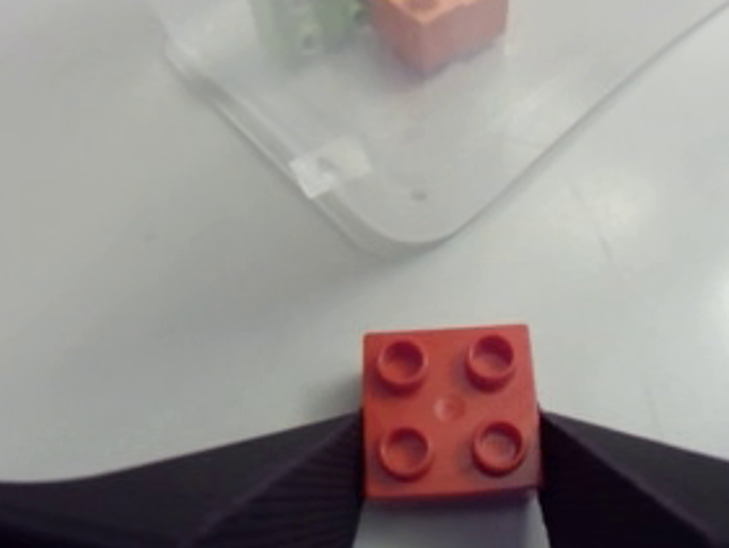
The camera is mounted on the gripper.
Judging by the image, how wide do you think the red brick located at (455, 403) is in cm?
=> 3.1 cm.
Depth-wise, the container located at (501, 107) or the red brick located at (455, 403): which comes first?
=> The red brick.
How much is the distance from the container located at (501, 107) to the red brick located at (455, 403) in cm?
=> 9.5 cm.
